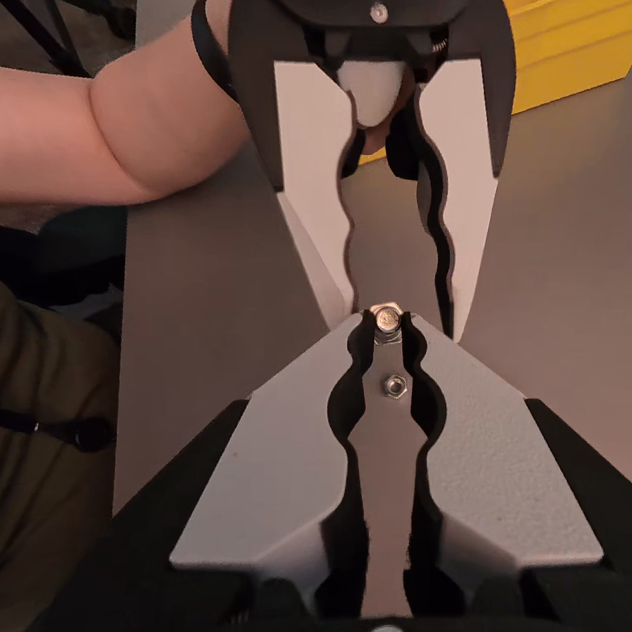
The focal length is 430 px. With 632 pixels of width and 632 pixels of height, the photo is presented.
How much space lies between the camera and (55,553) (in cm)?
42.4

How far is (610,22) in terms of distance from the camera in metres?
0.311

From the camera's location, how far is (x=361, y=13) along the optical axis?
0.149m

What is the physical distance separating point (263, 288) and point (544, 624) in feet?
1.185

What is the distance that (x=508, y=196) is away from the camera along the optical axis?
1.164 feet

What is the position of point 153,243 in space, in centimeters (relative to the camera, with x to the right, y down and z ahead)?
(-14.5, -6.4, 45.6)

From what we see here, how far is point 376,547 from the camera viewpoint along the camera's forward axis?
0.281 m

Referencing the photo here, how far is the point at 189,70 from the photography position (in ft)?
1.096

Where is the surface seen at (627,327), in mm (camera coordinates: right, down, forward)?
(229, 9, 280)

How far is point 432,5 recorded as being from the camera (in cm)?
14.8

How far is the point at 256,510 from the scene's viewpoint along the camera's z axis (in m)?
0.071

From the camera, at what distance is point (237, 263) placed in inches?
16.35

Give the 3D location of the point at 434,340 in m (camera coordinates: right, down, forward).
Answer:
(0.032, 0.007, 0.109)
